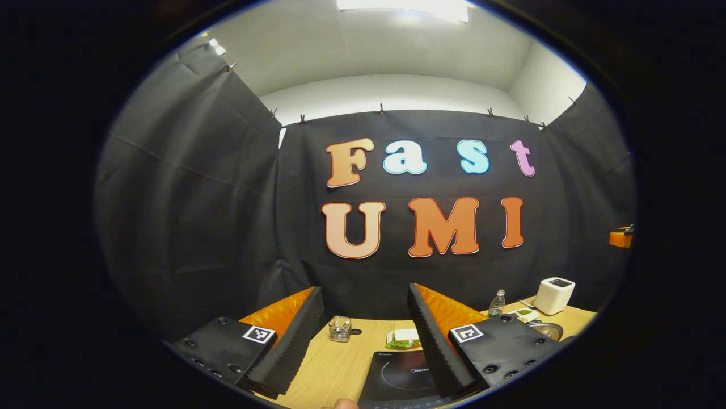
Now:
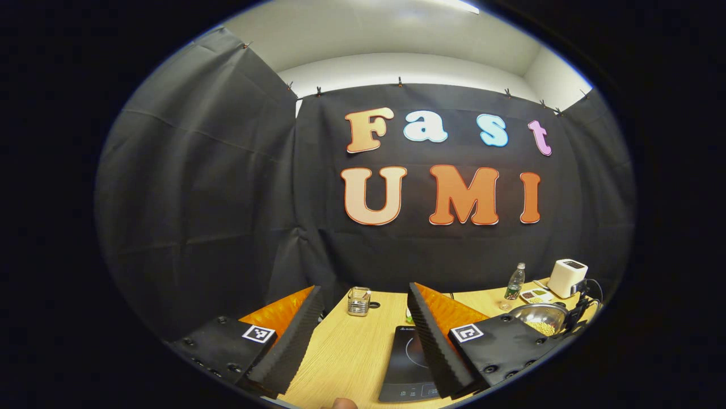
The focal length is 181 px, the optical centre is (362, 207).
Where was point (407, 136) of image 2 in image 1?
[386, 169]
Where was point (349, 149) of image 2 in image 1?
[329, 183]
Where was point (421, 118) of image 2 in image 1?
[400, 149]
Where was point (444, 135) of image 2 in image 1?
[424, 166]
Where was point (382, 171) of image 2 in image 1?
[361, 207]
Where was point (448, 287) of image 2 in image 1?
hidden
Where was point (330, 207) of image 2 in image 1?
[312, 239]
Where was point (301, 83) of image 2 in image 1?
[285, 109]
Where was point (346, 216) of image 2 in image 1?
[327, 250]
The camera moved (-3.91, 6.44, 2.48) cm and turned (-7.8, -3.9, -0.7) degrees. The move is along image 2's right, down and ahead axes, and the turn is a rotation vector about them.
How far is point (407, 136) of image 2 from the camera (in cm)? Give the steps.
In image 1: (386, 169)
Lens distortion: too large to triangulate
Estimated depth ≈ 83.0 cm
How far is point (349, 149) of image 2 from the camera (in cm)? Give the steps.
In image 1: (329, 183)
Lens distortion: too large to triangulate
Estimated depth ≈ 90.1 cm
